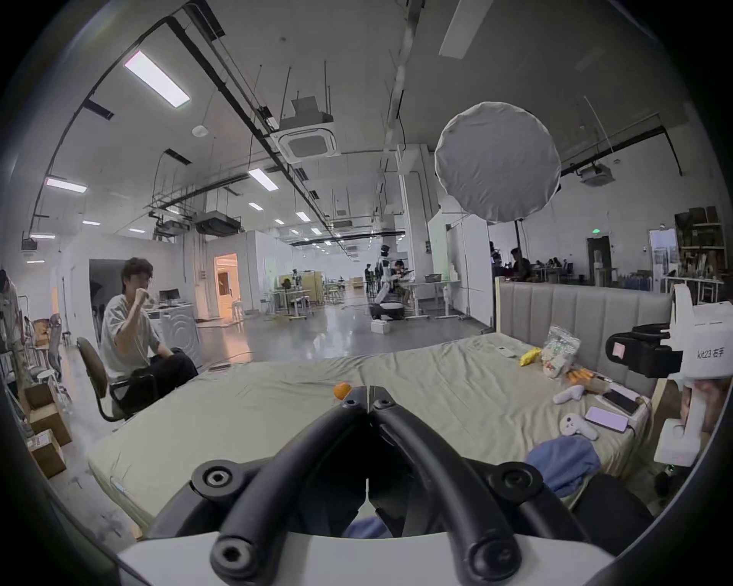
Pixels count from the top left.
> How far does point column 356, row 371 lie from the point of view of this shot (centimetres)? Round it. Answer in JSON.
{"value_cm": 104}
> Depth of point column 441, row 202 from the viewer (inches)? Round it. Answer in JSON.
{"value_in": 248}
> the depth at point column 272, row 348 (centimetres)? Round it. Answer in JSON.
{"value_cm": 325}
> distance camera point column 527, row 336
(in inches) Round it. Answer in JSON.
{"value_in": 40}
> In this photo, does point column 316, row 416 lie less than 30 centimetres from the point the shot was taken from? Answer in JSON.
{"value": false}
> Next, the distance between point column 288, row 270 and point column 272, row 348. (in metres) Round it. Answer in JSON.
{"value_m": 4.62}
